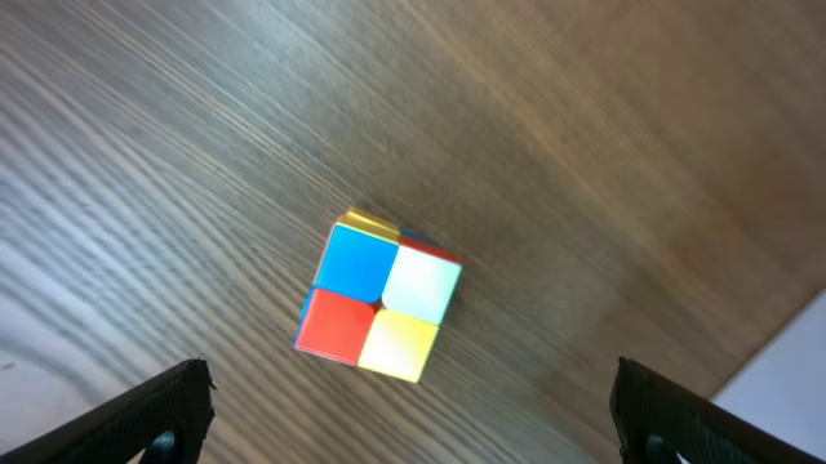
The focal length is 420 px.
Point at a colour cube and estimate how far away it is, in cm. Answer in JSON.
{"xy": [377, 302], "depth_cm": 15.6}
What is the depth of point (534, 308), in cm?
21.3
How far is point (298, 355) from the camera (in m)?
0.205
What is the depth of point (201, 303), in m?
0.197
